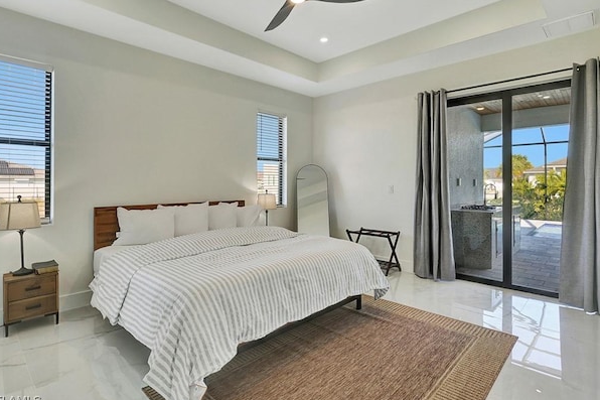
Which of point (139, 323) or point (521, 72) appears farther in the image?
point (521, 72)

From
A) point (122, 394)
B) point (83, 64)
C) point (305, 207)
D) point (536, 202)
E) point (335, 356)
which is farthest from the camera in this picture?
point (305, 207)

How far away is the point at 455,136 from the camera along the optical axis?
4.43 m

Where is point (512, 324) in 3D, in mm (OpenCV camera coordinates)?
(1914, 1122, 2920)

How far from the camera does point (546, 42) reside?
11.6 ft

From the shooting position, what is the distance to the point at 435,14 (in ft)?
11.4

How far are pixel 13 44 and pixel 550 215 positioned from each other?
5.72m

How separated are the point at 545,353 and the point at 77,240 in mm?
4247

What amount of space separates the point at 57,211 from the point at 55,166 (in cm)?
43

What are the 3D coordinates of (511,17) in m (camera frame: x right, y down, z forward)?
(2.07, -1.78, 3.15)

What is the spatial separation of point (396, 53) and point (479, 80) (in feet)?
3.56

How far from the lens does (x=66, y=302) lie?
10.3ft

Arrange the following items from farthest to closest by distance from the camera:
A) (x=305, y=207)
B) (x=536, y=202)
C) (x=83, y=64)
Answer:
(x=305, y=207), (x=536, y=202), (x=83, y=64)

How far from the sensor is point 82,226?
324cm

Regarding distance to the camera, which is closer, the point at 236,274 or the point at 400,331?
the point at 236,274

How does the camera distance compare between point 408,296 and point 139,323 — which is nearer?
point 139,323

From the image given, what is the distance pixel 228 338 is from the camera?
1911 millimetres

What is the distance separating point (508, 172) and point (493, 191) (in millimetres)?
289

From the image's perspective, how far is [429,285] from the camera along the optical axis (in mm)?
4081

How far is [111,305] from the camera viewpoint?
8.10 feet

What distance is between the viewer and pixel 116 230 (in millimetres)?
3410

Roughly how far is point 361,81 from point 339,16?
1432 millimetres

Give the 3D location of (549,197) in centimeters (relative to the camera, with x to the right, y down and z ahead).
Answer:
(283, -2, 370)
